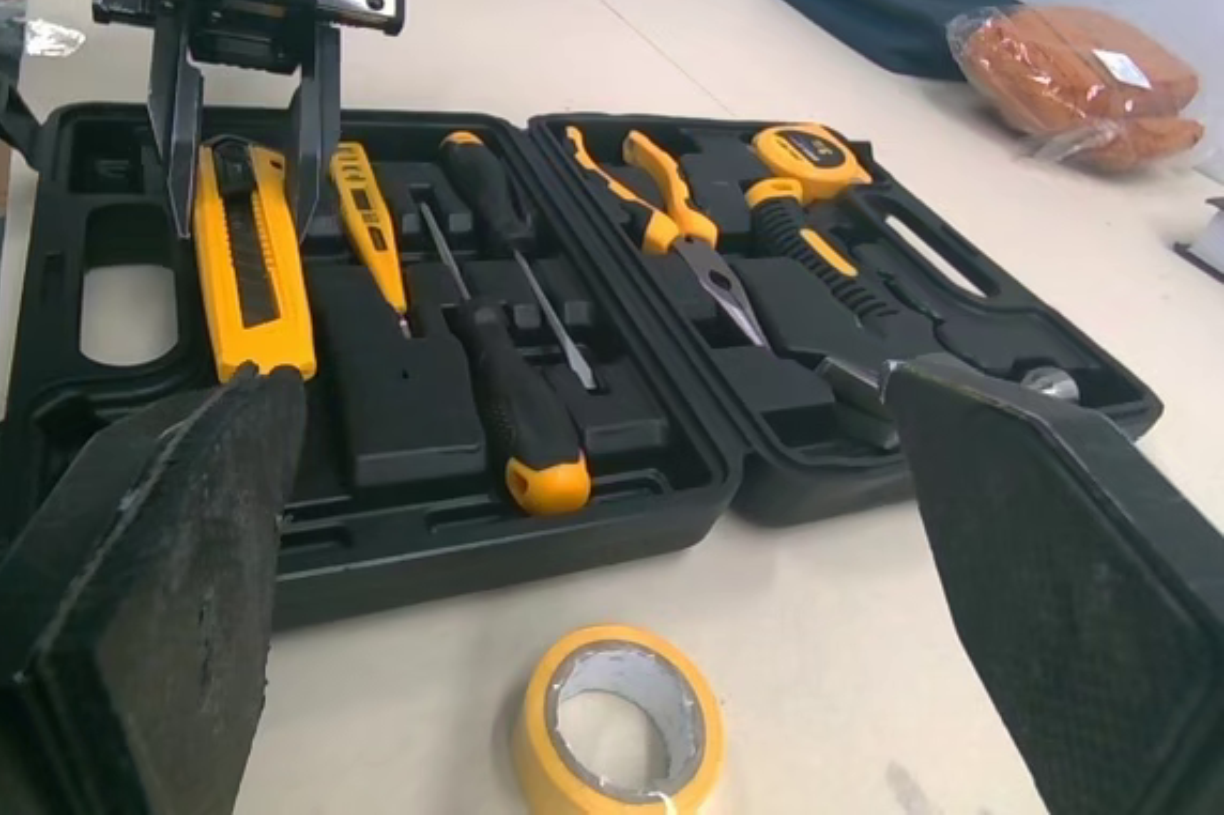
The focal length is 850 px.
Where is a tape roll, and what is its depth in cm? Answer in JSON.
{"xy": [628, 664], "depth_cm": 21.4}
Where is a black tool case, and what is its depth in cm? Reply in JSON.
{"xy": [403, 516], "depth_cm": 22.8}
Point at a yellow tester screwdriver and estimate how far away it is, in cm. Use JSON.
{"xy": [364, 214], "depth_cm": 32.5}
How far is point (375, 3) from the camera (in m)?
0.290
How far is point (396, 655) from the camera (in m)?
0.210
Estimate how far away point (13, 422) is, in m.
0.210
